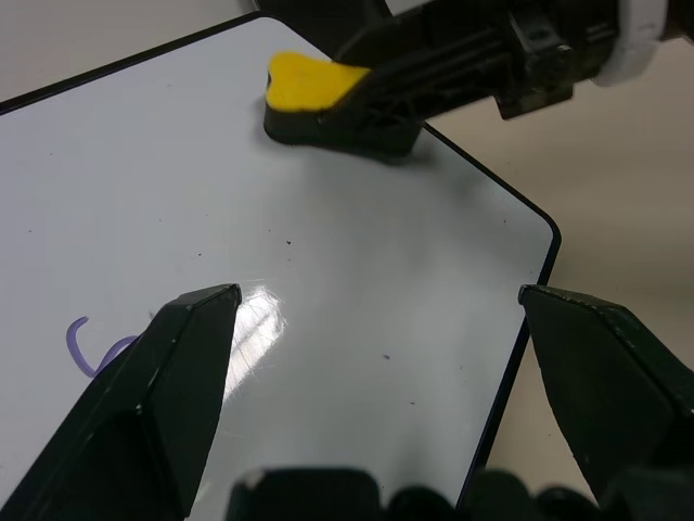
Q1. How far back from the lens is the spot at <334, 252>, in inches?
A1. 6.7 in or so.

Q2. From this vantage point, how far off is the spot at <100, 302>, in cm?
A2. It's 13.2 cm away.

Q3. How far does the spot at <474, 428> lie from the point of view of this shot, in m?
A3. About 0.151 m.

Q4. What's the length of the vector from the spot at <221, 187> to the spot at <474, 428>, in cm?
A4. Around 13.1 cm.

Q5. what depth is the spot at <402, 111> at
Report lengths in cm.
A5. It's roughly 16.4 cm from the lens.

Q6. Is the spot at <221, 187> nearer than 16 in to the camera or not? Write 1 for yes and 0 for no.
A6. 1

